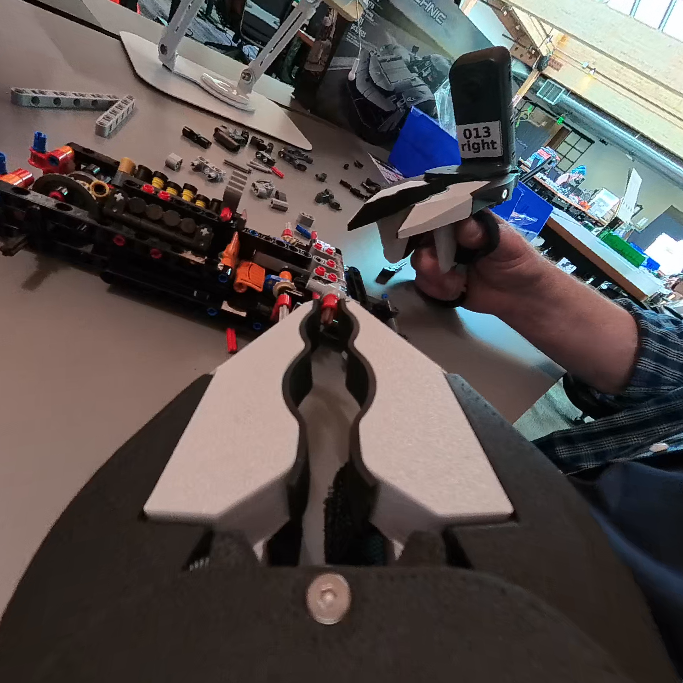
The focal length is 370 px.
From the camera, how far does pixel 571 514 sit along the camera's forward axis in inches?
2.53

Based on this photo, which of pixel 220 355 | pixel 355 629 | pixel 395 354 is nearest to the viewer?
pixel 355 629

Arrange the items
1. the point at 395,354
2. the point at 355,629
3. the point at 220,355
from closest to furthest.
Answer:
the point at 355,629 → the point at 395,354 → the point at 220,355

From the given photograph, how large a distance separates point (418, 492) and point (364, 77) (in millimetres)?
809

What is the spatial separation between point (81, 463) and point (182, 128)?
13.26 inches

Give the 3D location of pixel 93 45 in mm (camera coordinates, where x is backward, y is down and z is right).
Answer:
(-372, -303, -255)

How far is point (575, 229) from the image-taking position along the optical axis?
81.14 inches

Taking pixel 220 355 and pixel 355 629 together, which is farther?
pixel 220 355

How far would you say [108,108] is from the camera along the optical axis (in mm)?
298

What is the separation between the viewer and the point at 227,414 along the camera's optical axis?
0.268ft

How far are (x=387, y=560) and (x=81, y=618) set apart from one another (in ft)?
0.427

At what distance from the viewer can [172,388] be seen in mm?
157

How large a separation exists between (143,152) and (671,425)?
482 millimetres

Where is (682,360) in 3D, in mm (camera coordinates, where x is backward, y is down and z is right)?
(-351, 18, 315)

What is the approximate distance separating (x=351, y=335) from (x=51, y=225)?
0.489 feet

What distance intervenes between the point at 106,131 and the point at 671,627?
18.16 inches

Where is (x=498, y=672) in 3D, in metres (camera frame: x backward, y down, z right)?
(-0.043, 0.038, 0.018)

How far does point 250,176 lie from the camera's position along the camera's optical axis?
354 millimetres

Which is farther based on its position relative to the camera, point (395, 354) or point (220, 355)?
point (220, 355)

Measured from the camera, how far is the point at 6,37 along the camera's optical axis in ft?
0.951

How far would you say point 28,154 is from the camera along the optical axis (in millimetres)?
210

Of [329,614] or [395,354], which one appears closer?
[329,614]

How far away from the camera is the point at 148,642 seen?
0.146ft
